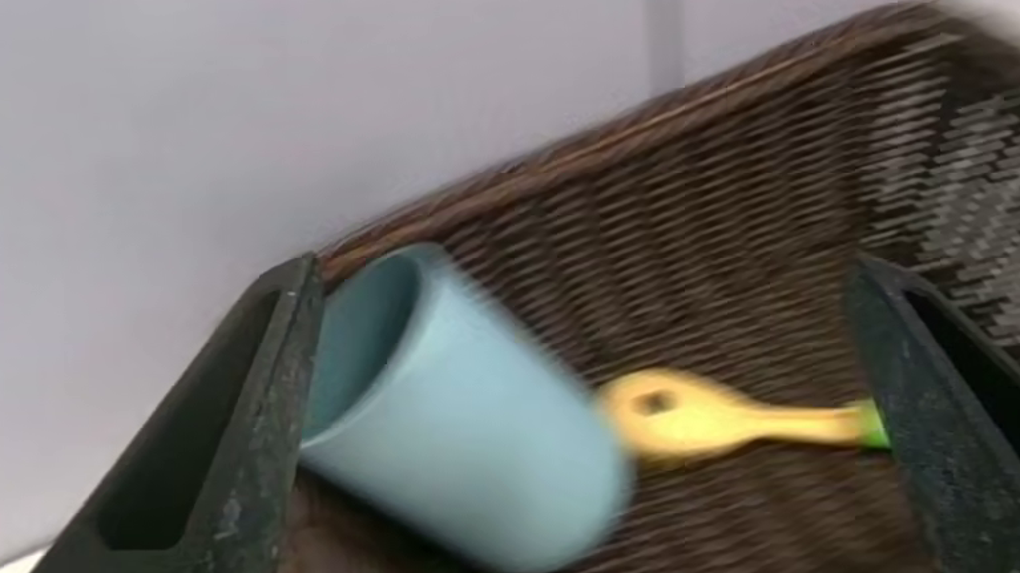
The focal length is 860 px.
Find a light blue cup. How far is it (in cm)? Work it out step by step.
Location: (458, 432)
Edges: (379, 509), (537, 344)
Size in the image = √((537 - 379)² + (509 - 344)²) = 228 px
Real size ≈ 7.2 cm
Distance from the camera = focal length × real size / size in the image = 860 × 7.2 / 228 = 27.2 cm
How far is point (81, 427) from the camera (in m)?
0.325
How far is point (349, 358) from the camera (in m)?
0.284
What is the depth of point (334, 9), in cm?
23.4
